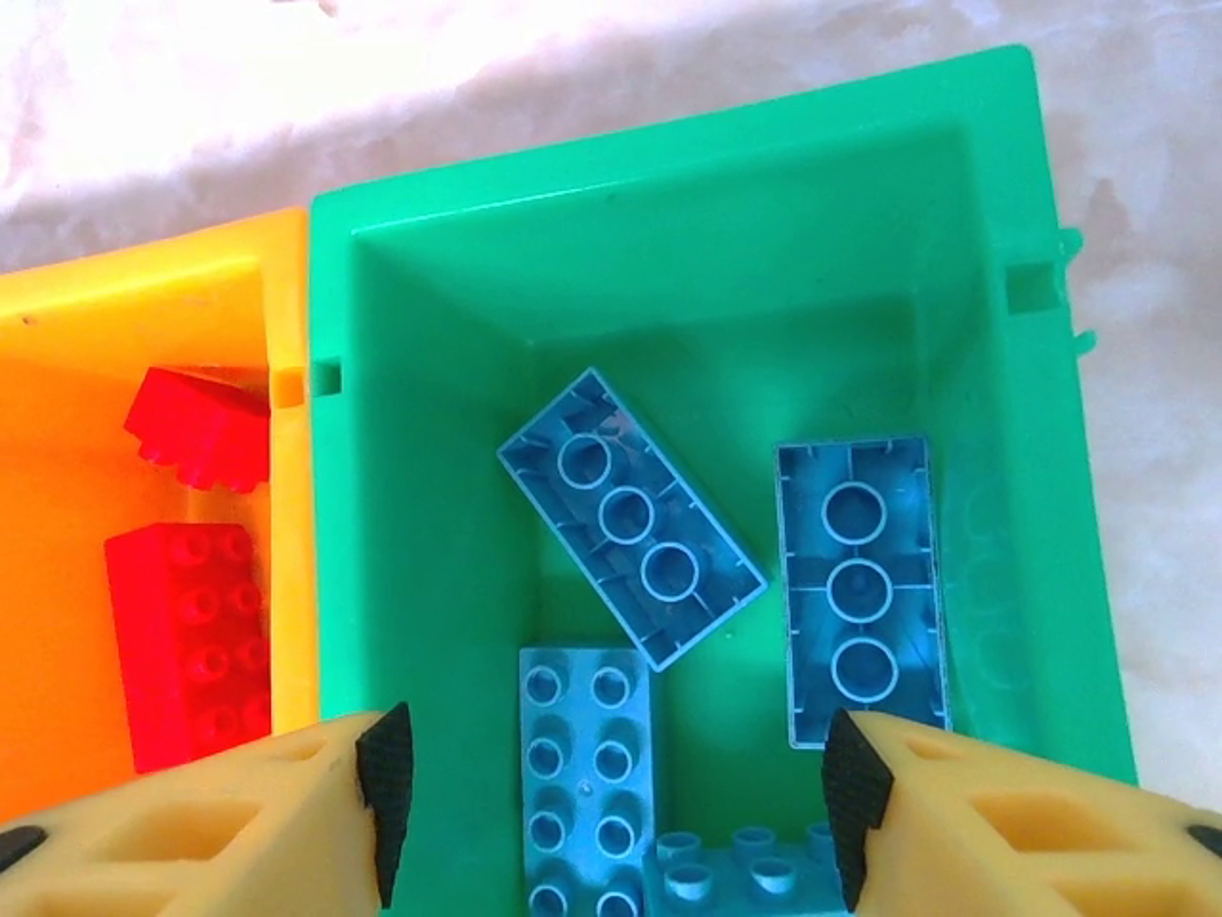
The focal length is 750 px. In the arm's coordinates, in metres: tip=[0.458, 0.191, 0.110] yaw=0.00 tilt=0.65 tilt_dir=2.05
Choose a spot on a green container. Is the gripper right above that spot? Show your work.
Green container: pixel (667, 165)
Spot straight below the gripper: (741, 655)
Gap right in the image ≈ 0.003 m
Gap up in the image ≈ 0.085 m
Image right, in the arm's axes = (cos(yaw), sin(yaw)) = (cos(0.00), sin(0.00)) = (1.000, 0.000)
Image up, in the arm's axes = (-sin(yaw), cos(yaw)) = (0.000, 1.000)
Move = gap right · image right + gap up · image up = 0.003 · (1.000, 0.000) + 0.085 · (0.000, 1.000) = (0.003, 0.085) m
New position = tip + move = (0.458, 0.191) + (0.003, 0.085) = (0.461, 0.276) m
Length of the move = √(0.003² + 0.085²) = 0.085 m
Lined up (within 0.02 m)? 0.085 ≥ 0.02, so no
